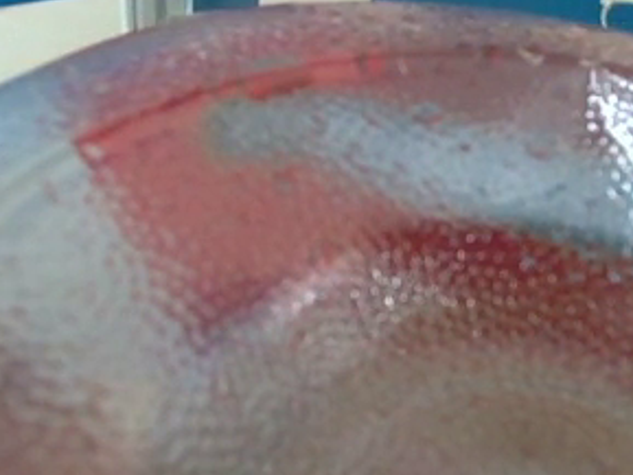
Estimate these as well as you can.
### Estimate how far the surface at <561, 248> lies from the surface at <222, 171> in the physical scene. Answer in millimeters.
My estimate is 54 mm.

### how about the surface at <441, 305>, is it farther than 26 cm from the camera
No.

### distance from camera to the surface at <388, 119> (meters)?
Close to 0.136 m.

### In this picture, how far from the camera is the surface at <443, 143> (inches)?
It's about 5.4 in away.

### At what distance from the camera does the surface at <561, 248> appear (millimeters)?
It's roughly 134 mm from the lens.

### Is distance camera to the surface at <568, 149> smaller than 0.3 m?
Yes.

